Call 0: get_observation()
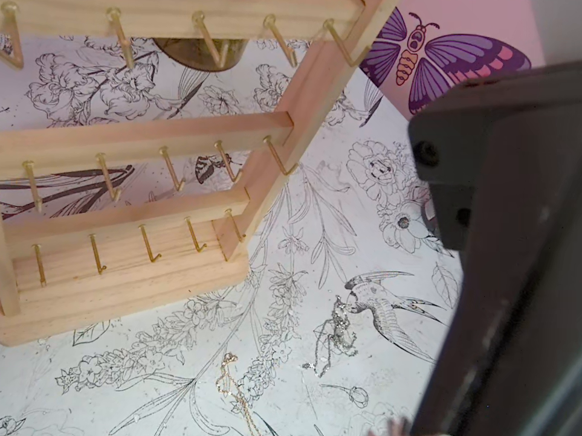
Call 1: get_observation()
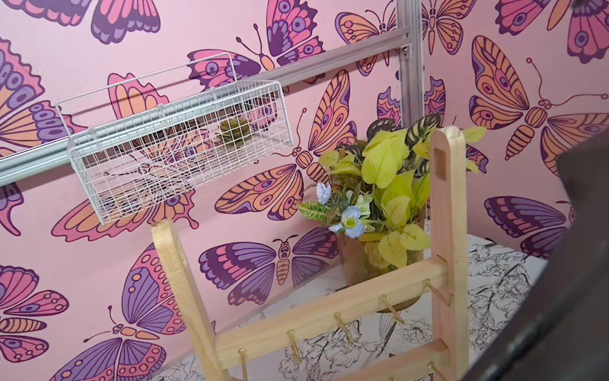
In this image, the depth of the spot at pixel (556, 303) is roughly 6.6 cm.
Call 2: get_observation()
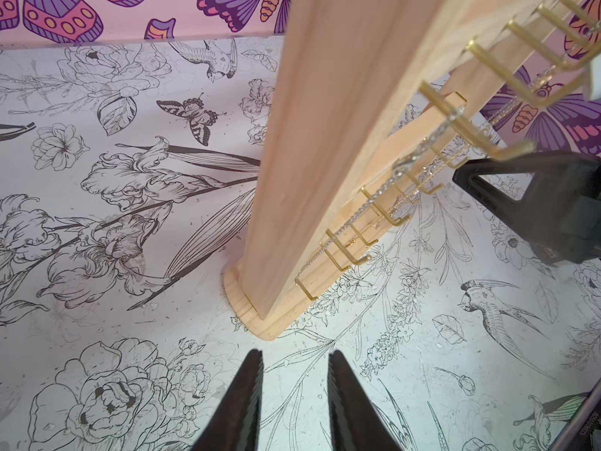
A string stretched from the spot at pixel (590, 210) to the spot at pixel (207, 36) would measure 55.7 cm.
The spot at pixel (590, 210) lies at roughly 18.2 cm from the camera.
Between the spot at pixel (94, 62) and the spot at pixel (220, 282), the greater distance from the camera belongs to the spot at pixel (94, 62).
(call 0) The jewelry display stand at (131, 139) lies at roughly 23.8 cm from the camera.
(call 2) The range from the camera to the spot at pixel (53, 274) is 25.0 cm.
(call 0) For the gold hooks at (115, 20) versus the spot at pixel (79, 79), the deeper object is the spot at pixel (79, 79).
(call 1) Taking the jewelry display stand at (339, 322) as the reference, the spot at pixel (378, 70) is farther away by 52.4 cm.
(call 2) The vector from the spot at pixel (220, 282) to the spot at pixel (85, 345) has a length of 13.0 cm.
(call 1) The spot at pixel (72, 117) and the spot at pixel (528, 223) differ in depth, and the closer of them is the spot at pixel (72, 117).
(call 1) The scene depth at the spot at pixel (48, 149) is 44.1 cm.
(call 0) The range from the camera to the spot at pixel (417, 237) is 59.0 cm.
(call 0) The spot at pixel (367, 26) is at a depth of 24.3 cm.
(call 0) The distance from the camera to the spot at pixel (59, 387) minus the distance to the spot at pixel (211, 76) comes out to -26.2 cm.
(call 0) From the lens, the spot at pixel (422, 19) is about 69.0 cm away.
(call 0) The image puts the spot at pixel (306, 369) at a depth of 41.6 cm.
